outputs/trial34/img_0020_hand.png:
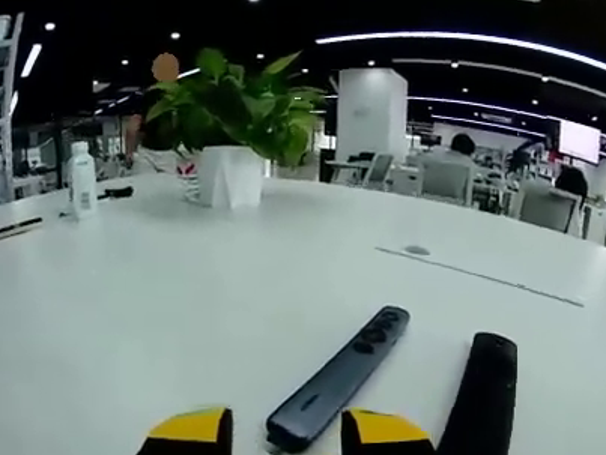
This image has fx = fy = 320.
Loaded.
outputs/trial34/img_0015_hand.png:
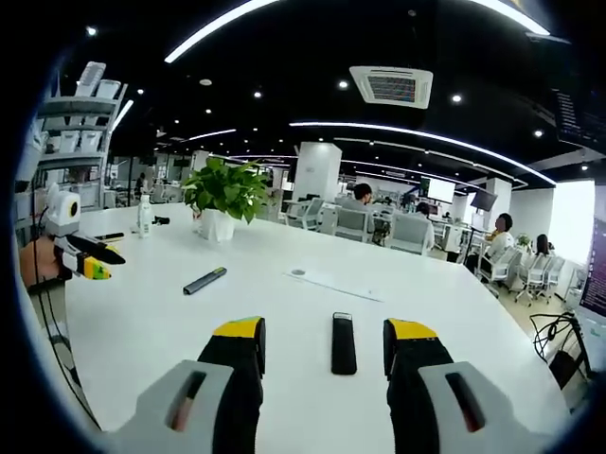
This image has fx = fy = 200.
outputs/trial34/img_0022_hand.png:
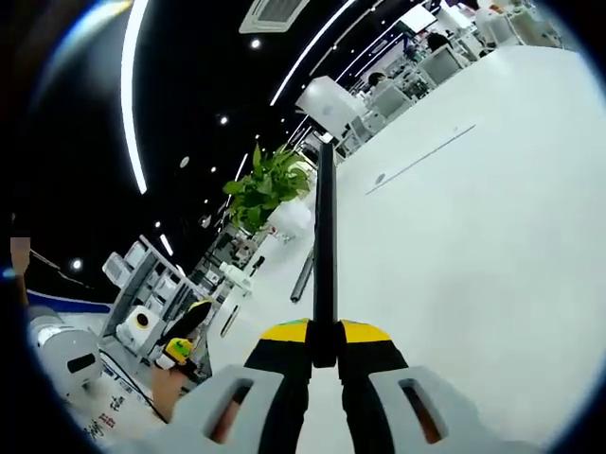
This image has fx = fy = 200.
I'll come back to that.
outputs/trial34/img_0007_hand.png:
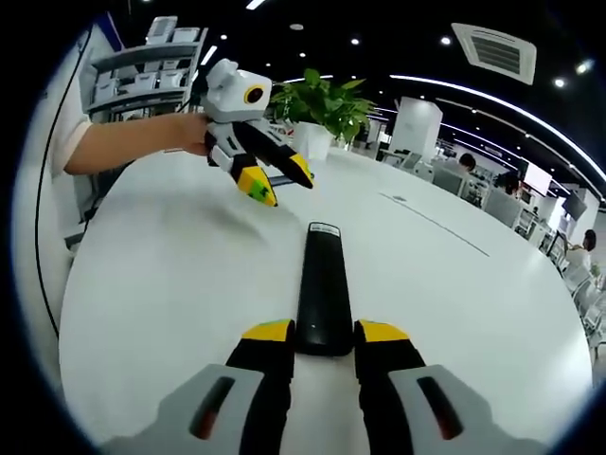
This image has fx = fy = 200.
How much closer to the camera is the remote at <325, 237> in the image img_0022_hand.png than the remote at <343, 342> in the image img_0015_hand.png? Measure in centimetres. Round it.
17 centimetres

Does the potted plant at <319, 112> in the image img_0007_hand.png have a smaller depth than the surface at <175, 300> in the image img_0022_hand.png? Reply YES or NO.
YES

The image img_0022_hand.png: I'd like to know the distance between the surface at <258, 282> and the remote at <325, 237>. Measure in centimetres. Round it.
74 centimetres

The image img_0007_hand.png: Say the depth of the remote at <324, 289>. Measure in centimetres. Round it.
14 centimetres

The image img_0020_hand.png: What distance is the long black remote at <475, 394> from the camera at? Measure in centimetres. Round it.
14 centimetres

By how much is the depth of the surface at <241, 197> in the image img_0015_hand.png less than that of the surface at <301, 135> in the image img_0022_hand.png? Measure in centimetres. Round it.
445 centimetres

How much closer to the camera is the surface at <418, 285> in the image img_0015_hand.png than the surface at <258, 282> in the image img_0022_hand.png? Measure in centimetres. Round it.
20 centimetres

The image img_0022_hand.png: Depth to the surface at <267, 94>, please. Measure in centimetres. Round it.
347 centimetres

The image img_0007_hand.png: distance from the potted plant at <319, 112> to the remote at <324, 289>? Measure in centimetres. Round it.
58 centimetres

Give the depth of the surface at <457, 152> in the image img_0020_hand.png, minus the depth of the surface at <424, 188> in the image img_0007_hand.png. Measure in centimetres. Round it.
179 centimetres

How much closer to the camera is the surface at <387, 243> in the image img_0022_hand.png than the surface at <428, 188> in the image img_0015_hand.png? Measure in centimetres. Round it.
270 centimetres

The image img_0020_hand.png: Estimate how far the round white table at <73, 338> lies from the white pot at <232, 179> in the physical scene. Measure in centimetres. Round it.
48 centimetres

